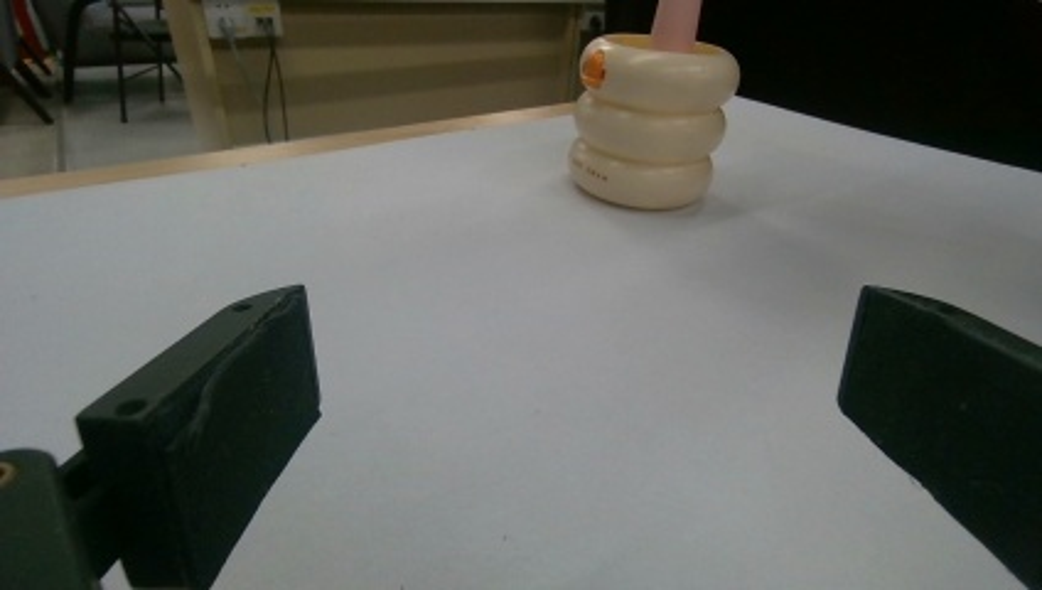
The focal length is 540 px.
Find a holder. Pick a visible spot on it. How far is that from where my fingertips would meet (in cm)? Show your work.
Where the fingertips would meet: at (569, 305), depth ≈ 11.2 cm
Holder: at (650, 121), depth ≈ 33.0 cm
Forward = object depth - fingertip depth = 33.0 - 11.2 = 21.8 cm
Right of the fingertips ≈ 7.0 cm
Down from the fingertips ≈ -11.0 cm
Straight-line distance = sqrt(forward^2 + right^2 + down^2) = sqrt(21.8^2 + 7.0^2 + (-11.0)^2) = 25.4 cm
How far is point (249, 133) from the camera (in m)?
1.431
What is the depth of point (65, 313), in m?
0.230
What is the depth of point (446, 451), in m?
0.184
